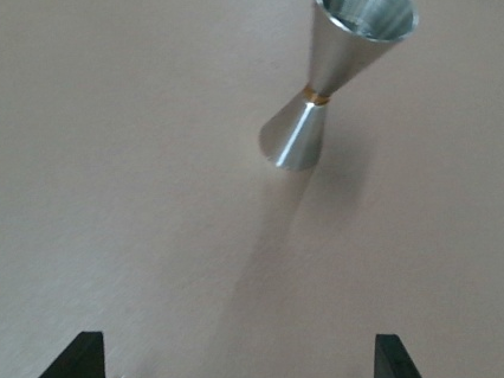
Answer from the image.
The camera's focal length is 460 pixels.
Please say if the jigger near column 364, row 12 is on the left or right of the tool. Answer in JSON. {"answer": "right"}
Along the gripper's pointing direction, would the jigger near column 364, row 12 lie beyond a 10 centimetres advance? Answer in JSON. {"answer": false}
